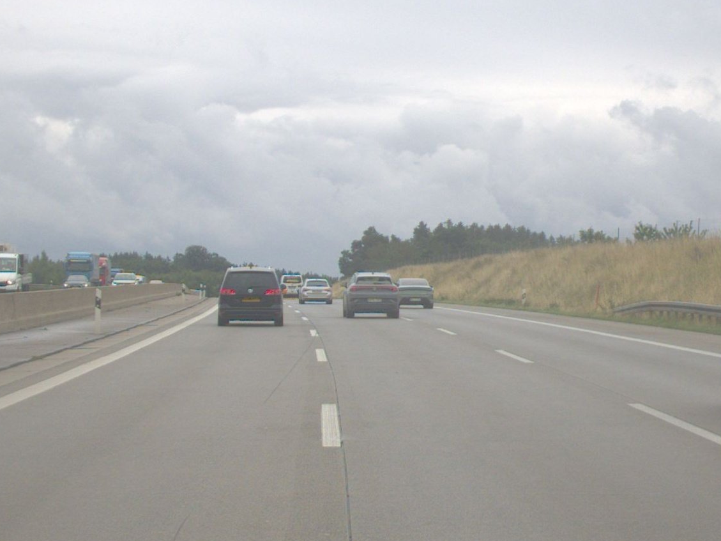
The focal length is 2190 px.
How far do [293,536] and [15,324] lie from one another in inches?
1457

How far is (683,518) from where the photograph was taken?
13706 mm

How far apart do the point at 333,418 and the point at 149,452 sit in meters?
4.70

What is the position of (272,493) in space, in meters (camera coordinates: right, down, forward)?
(-0.61, 1.53, 15.07)

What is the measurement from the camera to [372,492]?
1533cm

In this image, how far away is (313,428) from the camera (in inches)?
839

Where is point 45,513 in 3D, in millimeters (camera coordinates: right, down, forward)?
(-1980, 1520, 13773)

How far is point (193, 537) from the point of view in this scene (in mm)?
12646

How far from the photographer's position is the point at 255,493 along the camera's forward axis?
1501 cm

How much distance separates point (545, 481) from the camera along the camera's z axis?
630 inches

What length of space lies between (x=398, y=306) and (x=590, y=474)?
57.7 meters

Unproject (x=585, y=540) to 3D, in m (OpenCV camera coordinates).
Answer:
(1.30, 1.55, 12.63)

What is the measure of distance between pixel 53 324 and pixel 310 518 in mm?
41885

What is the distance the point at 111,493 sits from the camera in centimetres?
1512

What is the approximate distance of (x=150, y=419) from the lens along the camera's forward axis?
73.7 feet

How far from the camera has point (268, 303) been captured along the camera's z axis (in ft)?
196

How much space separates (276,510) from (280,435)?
6.35 metres
